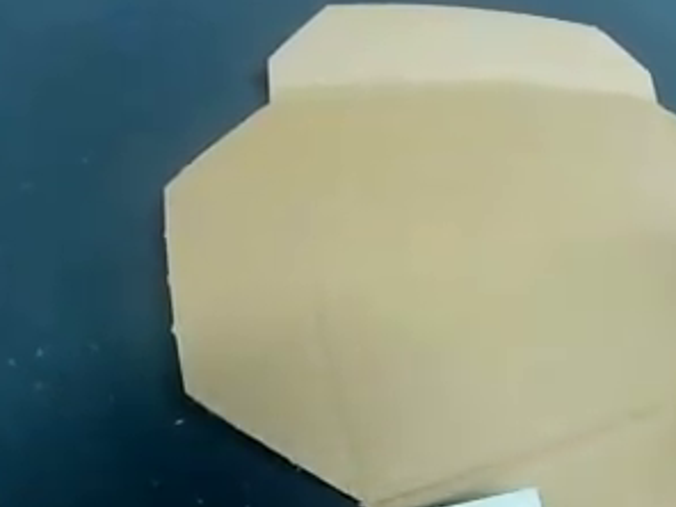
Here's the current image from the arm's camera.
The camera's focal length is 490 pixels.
Estimate the extra distance from the camera to pixel (652, 195) compared with pixel (512, 341).
(a) 36 mm (b) 87 mm (c) 135 mm (d) 56 mm
Answer: a
From where this photo was taken, how far away is pixel (282, 46)?
(a) 189 mm (b) 82 mm (c) 54 mm (d) 124 mm
Answer: a
What's the depth to pixel (572, 240)?
(a) 298 mm (b) 213 mm (c) 109 mm (d) 152 mm
Answer: d
Estimate the distance from the camera to pixel (654, 341).
(a) 95 mm (b) 136 mm (c) 195 mm
Answer: b
Straight-line distance, pixel (282, 46) to pixel (526, 432)?
(a) 95 mm (b) 53 mm (c) 173 mm
Answer: c
What's the camera depth reading for pixel (526, 432)?
(a) 57 mm (b) 120 mm
Answer: b
